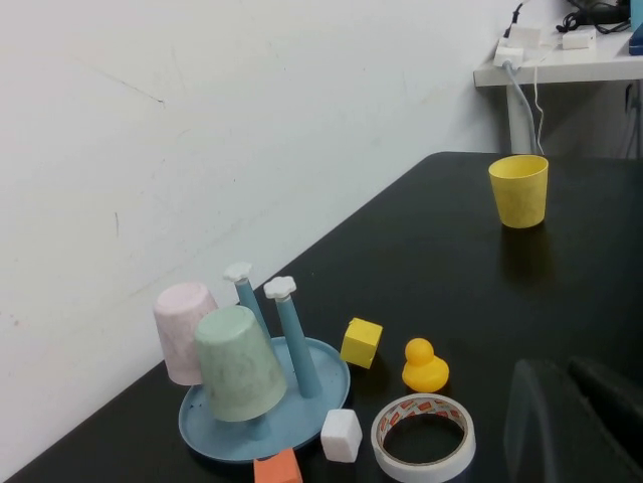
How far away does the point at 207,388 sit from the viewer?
54.7cm

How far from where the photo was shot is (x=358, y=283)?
842 mm

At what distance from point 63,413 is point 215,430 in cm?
20.0

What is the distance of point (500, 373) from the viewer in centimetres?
61.1

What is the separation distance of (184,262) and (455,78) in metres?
0.761

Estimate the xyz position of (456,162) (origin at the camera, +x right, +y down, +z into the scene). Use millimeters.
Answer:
(256, -163, 1185)

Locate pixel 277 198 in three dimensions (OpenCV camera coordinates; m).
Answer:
(-0.070, -0.073, 0.920)

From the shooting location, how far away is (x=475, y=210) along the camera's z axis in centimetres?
96.9

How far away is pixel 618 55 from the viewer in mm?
1161

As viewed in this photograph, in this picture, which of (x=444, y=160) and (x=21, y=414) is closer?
(x=21, y=414)

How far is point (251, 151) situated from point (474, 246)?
342 millimetres

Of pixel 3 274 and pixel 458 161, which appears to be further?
pixel 458 161

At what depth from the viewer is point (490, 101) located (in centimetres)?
142.5

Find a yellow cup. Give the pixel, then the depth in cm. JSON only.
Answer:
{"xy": [519, 188], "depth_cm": 84.1}

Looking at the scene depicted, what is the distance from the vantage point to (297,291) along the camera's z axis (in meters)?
0.851

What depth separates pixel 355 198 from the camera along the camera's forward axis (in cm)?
107.5

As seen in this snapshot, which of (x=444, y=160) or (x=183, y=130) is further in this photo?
(x=444, y=160)

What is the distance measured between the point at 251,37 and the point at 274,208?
0.797 feet
